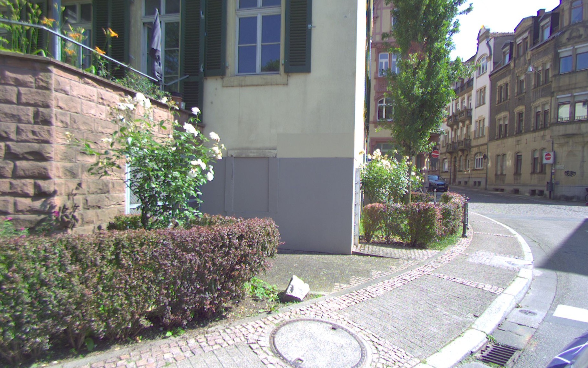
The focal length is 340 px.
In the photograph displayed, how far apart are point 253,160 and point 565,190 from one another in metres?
27.7

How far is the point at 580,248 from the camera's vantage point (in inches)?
320

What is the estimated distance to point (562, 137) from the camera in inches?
983

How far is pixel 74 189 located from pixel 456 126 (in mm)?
48173

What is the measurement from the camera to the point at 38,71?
142 inches

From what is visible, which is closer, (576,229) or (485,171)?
(576,229)

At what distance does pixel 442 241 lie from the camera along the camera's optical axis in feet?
24.3

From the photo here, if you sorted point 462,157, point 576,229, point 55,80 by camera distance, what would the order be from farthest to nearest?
point 462,157
point 576,229
point 55,80

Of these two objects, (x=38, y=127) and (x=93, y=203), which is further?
(x=93, y=203)

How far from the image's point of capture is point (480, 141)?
38.2 meters

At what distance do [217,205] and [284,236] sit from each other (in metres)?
1.48

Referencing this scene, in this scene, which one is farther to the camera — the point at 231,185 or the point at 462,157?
the point at 462,157

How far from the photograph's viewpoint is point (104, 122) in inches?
170

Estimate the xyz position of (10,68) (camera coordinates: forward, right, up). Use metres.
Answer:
(3.45, -2.87, 1.12)

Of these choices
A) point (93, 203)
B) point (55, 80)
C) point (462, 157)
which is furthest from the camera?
point (462, 157)

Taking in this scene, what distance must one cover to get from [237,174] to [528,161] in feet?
103

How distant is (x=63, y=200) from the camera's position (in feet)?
12.3

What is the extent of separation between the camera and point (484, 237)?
27.6 ft

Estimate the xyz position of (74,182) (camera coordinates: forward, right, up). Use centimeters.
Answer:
(387, -250, 2)

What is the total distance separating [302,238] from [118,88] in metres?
3.82

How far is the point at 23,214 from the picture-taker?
3505 mm

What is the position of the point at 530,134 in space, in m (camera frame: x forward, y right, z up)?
(29.42, 20.17, 4.04)

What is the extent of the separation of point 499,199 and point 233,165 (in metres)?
22.8
